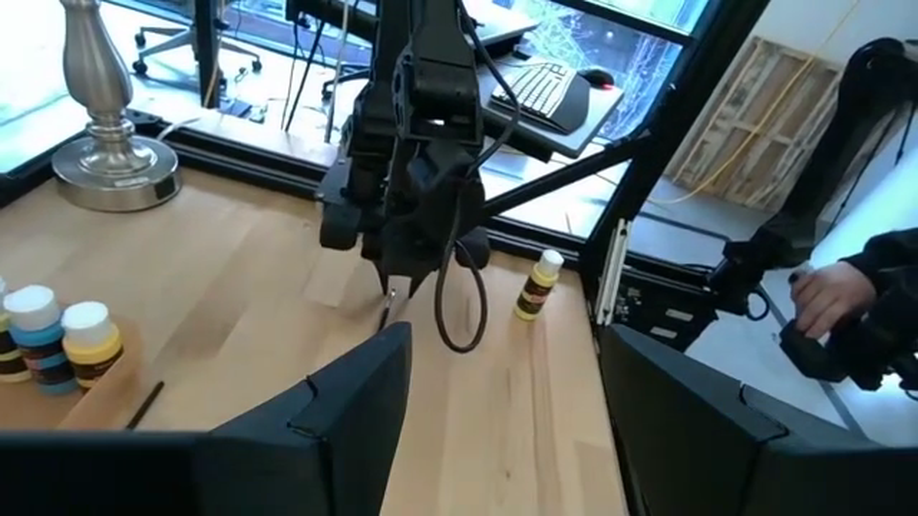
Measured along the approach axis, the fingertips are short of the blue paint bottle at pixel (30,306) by 8 in.
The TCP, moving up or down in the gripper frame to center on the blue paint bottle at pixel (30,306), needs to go 3 in down.
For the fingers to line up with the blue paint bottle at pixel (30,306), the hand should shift 13 in left.
